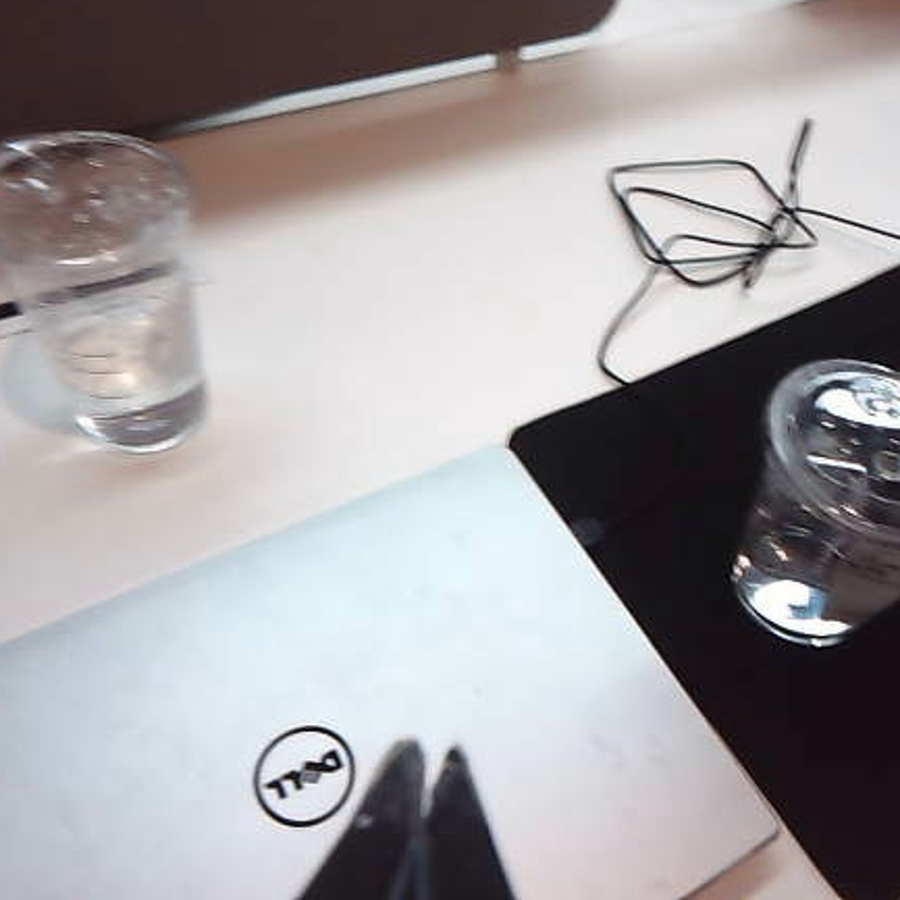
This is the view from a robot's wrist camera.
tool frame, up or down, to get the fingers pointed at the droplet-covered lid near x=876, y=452 Move the gripper down.
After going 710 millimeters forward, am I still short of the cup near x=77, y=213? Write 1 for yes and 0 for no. 0
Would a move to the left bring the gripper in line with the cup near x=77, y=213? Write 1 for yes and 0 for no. 1
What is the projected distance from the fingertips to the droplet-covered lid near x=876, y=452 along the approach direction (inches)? Looks like 10.7 inches.
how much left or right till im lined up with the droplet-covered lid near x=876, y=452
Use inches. It comes to 6.0 inches right.
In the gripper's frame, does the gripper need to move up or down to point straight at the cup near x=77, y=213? You'd move down.
